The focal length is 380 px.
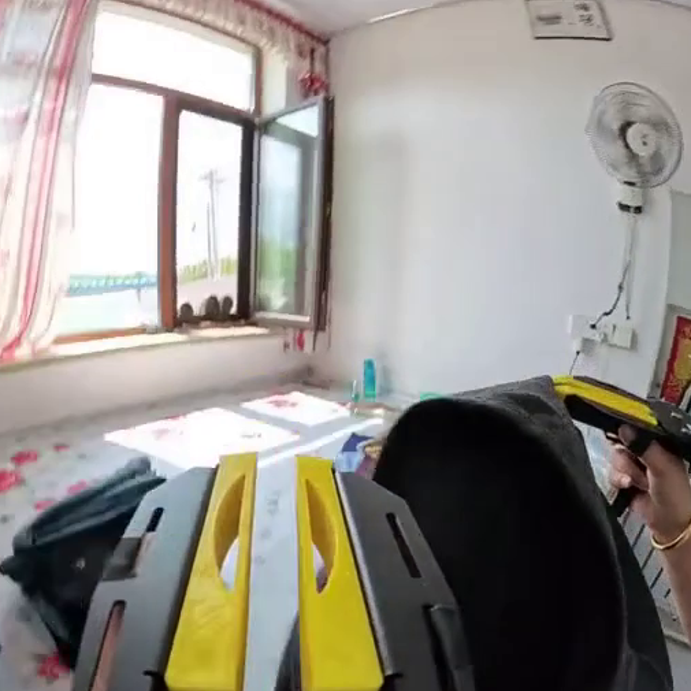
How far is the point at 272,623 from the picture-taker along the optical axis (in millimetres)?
634

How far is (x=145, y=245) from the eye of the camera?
2.112 meters

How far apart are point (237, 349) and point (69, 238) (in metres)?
1.217

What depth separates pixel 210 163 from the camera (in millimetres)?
2399

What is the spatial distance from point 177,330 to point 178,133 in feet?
4.119

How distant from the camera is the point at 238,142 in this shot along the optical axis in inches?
100.11

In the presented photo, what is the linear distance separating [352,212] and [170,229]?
1.137m

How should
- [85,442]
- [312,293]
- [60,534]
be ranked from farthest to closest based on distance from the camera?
[312,293] > [85,442] > [60,534]

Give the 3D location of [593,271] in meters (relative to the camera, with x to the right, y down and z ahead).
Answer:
(1.277, -0.450, 1.829)

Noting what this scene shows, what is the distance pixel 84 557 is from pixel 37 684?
10.80 inches

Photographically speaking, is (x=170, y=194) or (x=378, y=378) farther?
(x=378, y=378)

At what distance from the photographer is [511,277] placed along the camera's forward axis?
2.099 meters

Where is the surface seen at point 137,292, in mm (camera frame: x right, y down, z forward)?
(-1206, -374, 2107)

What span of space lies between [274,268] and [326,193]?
0.639m

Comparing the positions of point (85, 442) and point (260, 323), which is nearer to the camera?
point (85, 442)

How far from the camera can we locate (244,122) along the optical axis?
2515 mm

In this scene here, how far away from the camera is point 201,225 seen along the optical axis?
2.430m

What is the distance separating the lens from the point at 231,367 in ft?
7.944

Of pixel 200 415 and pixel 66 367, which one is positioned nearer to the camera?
pixel 66 367

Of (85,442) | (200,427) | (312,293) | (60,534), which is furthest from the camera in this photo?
(312,293)

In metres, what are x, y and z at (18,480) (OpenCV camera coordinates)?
(-1.188, 0.419, 1.009)

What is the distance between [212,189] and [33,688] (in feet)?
8.870

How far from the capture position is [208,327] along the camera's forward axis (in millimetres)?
2435
